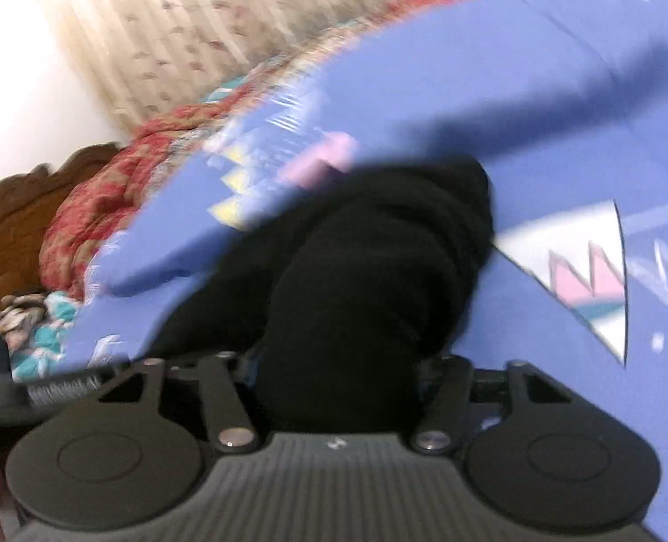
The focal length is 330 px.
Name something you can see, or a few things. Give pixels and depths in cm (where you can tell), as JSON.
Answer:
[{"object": "red patterned quilt", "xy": [96, 208], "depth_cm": 65.6}, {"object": "carved wooden headboard", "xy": [24, 208]}]

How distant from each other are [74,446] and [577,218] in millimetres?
232

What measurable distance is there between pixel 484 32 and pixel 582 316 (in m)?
0.274

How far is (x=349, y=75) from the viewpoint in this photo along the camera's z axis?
1.048 feet

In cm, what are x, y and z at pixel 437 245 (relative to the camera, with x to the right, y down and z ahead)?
(4.3, -1.0, 13.3)

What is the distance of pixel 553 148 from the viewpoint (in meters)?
0.205

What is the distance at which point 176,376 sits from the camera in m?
0.079

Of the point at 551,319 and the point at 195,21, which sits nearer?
the point at 551,319

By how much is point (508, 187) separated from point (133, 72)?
1506 mm

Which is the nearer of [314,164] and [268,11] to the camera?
[314,164]

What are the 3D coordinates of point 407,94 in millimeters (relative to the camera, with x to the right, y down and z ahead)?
(66, -156, 263)

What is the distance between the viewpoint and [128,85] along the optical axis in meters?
1.092

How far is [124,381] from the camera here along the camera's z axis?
74 millimetres

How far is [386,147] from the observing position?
26.6cm

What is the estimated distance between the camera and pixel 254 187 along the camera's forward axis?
0.361 m

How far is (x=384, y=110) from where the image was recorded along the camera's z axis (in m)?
0.273

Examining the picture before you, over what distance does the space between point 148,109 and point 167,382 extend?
1531 millimetres

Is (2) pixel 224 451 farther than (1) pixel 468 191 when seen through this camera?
No
